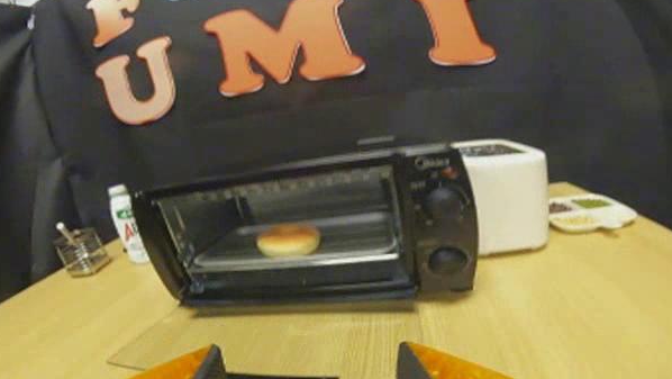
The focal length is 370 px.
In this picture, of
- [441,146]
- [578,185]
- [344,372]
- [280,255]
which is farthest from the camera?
[578,185]

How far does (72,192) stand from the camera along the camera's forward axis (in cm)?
102.1

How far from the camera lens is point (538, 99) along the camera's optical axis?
2.609 feet

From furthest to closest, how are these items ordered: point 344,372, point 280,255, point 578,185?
point 578,185 → point 280,255 → point 344,372

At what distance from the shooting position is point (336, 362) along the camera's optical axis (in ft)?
0.893

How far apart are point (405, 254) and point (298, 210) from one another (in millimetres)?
252

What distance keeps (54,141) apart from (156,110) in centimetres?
45.0

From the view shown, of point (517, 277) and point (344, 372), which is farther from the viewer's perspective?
point (517, 277)

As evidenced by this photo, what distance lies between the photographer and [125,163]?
1.022m

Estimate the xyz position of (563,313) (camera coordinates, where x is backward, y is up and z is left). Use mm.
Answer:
(-271, -122, -212)

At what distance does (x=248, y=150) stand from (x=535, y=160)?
28.80 inches

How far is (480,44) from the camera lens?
2.579 ft

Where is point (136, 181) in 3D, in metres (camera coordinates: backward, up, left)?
(-1.033, 0.041, 0.621)

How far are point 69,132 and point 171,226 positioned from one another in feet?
3.197

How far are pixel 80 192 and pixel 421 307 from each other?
3.882 feet

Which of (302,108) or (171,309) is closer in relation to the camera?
(171,309)

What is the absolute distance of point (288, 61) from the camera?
873mm

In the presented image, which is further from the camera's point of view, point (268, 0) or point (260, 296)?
point (268, 0)

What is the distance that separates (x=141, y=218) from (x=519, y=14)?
3.129ft

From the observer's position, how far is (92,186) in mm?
1039

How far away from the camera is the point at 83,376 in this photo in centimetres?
26.0

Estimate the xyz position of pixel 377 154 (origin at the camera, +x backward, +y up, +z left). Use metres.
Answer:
(-0.329, 0.036, -0.037)

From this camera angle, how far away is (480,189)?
1.345ft
